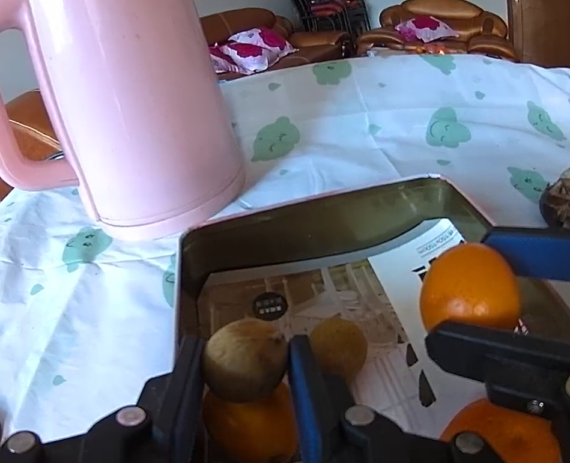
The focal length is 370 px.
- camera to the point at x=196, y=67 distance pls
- 0.242 meters.
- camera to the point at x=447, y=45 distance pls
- 2.662 meters.
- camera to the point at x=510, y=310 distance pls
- 0.094 meters.
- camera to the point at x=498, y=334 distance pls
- 0.080 meters.
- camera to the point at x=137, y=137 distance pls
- 0.231 meters.
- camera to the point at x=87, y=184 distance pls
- 0.248 meters.
